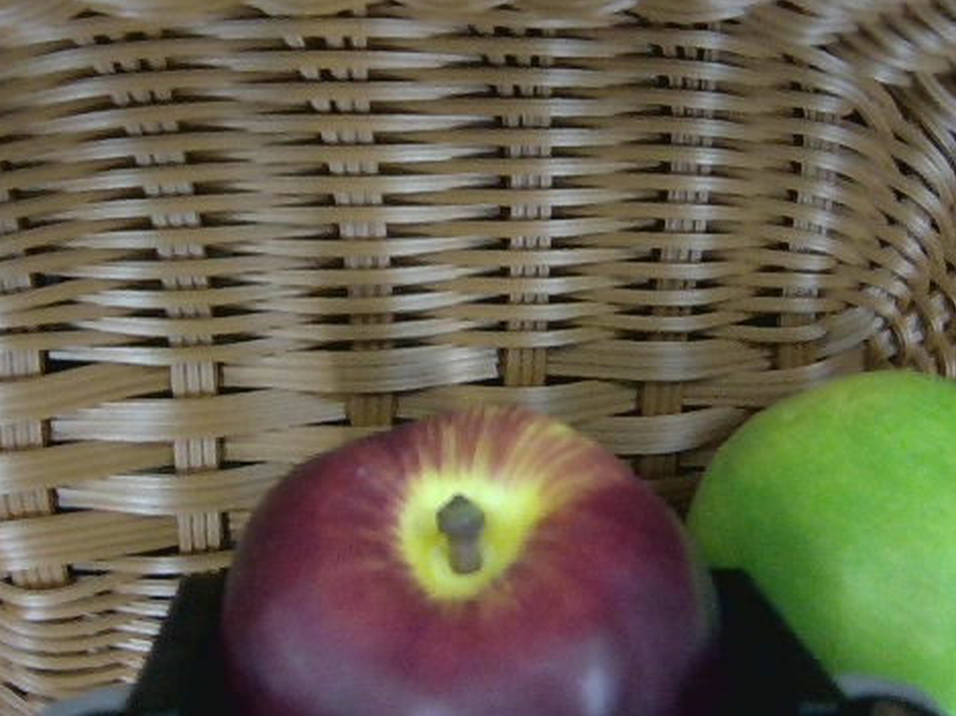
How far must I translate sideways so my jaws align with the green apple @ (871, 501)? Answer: Around 69mm right.
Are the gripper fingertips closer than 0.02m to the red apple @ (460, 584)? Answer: nope
